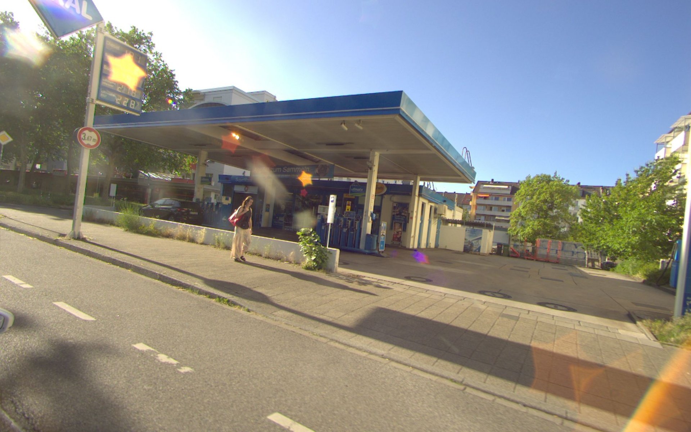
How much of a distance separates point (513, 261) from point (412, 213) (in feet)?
23.2

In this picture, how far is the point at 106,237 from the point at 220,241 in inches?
144

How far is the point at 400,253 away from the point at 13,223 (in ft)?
52.0

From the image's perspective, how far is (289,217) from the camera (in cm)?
2685

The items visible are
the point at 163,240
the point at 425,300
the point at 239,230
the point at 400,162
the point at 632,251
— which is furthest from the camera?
the point at 632,251

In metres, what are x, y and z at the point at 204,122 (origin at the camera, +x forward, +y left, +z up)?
(14.97, 6.00, 4.20)

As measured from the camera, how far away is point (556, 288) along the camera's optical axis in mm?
11355

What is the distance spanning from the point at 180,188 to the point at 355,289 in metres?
49.0

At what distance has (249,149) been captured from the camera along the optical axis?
20.0 metres

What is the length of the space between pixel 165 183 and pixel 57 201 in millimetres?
20638

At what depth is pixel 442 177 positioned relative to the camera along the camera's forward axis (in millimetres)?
20935

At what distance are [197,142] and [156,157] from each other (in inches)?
864

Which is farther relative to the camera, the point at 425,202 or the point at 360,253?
the point at 425,202

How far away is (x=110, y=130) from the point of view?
18.9 meters

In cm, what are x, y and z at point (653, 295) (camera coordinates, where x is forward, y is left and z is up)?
(1259, -1087, -237)

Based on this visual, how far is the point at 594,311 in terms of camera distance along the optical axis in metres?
8.17

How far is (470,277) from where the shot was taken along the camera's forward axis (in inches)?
466

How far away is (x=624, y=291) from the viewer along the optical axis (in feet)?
42.0

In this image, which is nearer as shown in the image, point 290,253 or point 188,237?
point 290,253

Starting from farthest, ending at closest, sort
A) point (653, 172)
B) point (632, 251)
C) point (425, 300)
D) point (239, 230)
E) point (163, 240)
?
1. point (653, 172)
2. point (632, 251)
3. point (163, 240)
4. point (239, 230)
5. point (425, 300)

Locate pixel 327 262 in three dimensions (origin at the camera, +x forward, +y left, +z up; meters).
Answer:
(9.66, 0.54, -0.98)

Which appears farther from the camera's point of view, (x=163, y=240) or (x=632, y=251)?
(x=632, y=251)

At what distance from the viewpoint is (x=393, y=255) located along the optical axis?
1703 cm
